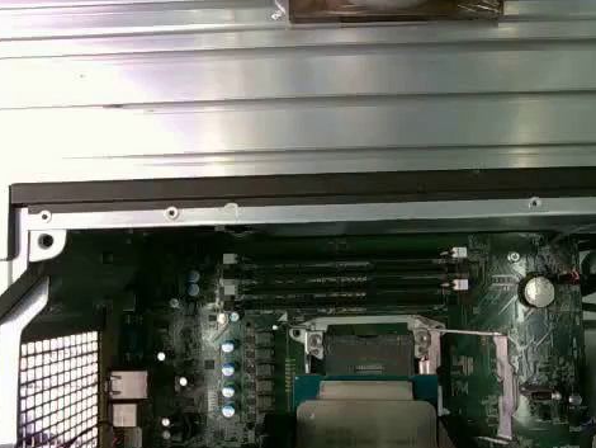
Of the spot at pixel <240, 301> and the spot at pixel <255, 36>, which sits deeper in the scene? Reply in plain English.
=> The spot at pixel <255, 36> sits farther back.
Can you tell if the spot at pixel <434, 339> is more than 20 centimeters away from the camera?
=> Yes
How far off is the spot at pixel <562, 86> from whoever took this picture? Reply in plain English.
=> 35.9 centimeters from the camera.
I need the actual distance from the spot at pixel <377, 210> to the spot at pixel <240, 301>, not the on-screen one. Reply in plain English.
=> About 16.5 centimeters apart.
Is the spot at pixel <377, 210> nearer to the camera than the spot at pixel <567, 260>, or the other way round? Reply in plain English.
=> The spot at pixel <377, 210>.
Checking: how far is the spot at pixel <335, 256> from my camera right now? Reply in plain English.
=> 33.5 centimeters or so.
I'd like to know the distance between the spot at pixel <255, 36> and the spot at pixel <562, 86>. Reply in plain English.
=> That's roughly 23.3 centimeters.
